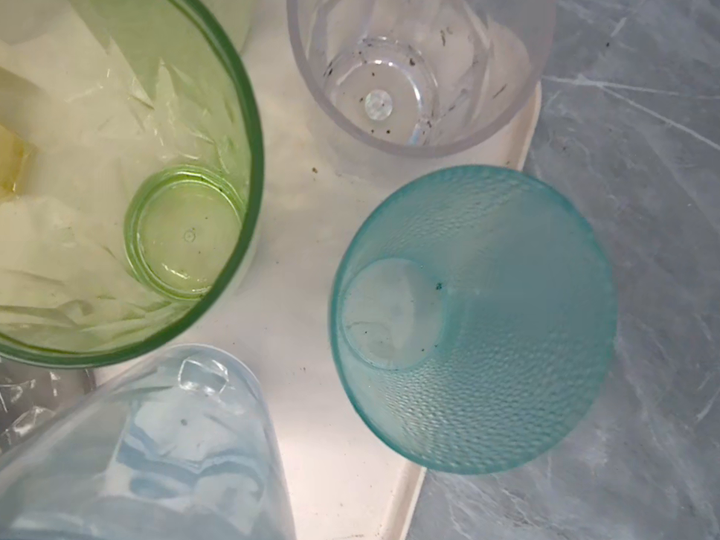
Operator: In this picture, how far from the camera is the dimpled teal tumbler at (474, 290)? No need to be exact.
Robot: 5 inches
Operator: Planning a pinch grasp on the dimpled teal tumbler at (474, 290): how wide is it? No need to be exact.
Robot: 3 inches
